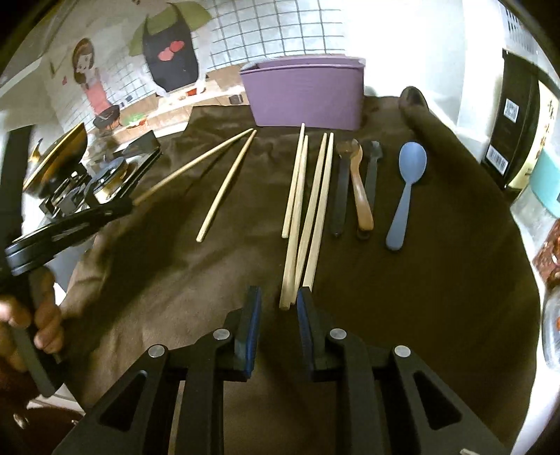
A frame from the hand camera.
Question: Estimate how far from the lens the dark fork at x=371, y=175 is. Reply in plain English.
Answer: In this image, the depth of the dark fork at x=371, y=175 is roughly 20.6 cm.

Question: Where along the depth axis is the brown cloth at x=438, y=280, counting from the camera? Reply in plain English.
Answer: The range from the camera to the brown cloth at x=438, y=280 is 12.9 cm.

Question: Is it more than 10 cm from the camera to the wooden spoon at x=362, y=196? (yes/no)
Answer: yes

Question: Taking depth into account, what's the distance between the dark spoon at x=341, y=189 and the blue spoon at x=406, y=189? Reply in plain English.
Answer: The dark spoon at x=341, y=189 and the blue spoon at x=406, y=189 are 6.9 cm apart.

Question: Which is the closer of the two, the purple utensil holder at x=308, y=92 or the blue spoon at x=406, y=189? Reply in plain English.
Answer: In this photo, of the purple utensil holder at x=308, y=92 and the blue spoon at x=406, y=189, the one closer to the camera is the blue spoon.

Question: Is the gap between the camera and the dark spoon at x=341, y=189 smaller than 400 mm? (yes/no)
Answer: yes

